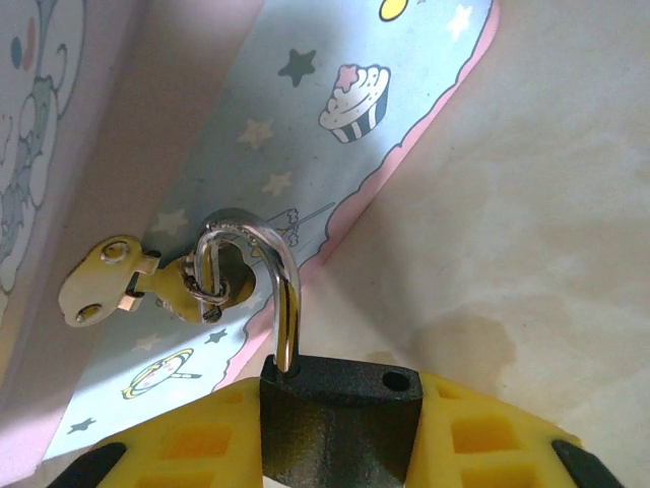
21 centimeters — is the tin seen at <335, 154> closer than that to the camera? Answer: Yes
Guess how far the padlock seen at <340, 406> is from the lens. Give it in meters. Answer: 0.076 meters
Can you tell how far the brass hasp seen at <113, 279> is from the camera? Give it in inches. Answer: 2.9 inches
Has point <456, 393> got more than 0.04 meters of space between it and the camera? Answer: Yes
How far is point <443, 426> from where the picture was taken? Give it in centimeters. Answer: 7.0 centimeters
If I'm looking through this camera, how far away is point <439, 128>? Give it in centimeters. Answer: 10.0 centimeters
